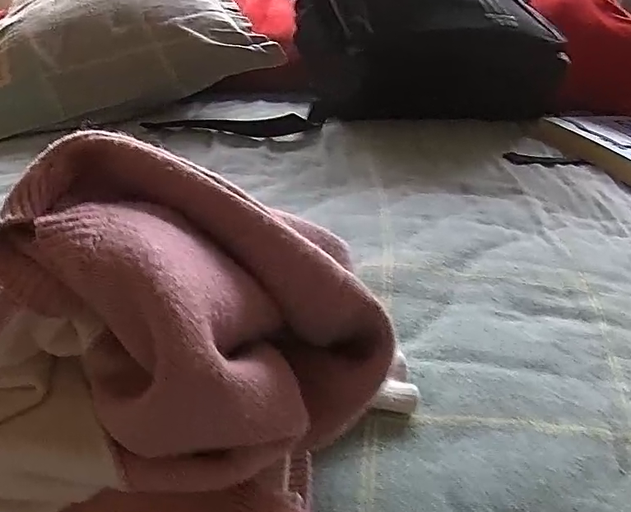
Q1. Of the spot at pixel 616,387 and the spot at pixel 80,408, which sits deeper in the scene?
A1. The spot at pixel 616,387.

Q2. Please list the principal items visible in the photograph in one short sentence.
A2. The photograph shows a pink and white garment, a pillow, a black bag, red fabric, dark straps and a book-like object on a light green bedspread.

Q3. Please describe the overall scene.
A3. A crumpled pink and cream knitted garment lies in the foreground on a pale green bedspread with faint yellow lines. Behind it are a light-coloured pillow, a black bag and some red fabric. A flat, book-like object rests near the right edge.

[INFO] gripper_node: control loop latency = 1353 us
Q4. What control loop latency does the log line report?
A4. 1353 us

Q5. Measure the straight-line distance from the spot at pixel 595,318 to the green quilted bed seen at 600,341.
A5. Roughly 2.7cm.

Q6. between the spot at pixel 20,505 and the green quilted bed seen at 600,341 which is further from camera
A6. The green quilted bed seen at 600,341.

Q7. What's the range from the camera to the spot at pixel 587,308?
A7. Roughly 42.0cm.

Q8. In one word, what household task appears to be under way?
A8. Tidying

